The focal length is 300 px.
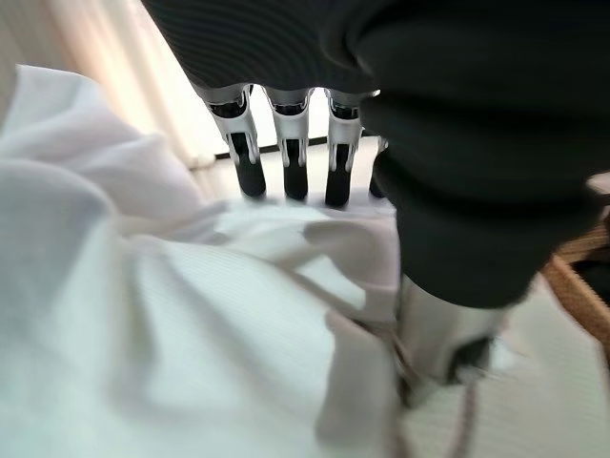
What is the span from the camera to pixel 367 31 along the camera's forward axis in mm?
41

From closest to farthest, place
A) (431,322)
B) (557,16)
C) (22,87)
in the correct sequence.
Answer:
(557,16) < (431,322) < (22,87)

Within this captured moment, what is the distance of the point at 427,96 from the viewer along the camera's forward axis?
4.2 cm

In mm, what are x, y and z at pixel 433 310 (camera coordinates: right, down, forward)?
(26, 14, 64)

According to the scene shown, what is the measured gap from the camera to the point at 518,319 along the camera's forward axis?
0.361 feet

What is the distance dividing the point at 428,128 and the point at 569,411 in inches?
4.04

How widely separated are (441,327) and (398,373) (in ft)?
0.07

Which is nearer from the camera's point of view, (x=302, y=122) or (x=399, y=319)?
(x=399, y=319)

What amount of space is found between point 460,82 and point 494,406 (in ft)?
0.30

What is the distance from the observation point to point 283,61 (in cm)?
6.2

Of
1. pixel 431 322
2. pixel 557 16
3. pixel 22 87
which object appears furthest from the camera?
pixel 22 87

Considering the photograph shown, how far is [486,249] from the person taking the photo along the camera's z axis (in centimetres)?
4.8

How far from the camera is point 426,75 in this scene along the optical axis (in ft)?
0.13

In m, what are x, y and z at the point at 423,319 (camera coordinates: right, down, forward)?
(0.025, 0.016, 0.067)

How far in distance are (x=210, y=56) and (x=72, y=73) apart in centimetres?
9.3

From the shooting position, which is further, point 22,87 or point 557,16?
point 22,87

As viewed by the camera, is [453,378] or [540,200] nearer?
[540,200]

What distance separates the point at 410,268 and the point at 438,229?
14mm

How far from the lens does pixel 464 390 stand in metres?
0.09

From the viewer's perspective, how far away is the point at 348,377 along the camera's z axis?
2.88 inches

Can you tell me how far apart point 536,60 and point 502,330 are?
0.10 meters

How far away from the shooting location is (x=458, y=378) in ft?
0.24

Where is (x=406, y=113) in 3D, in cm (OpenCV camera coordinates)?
(1.5, -2.0, 4.5)
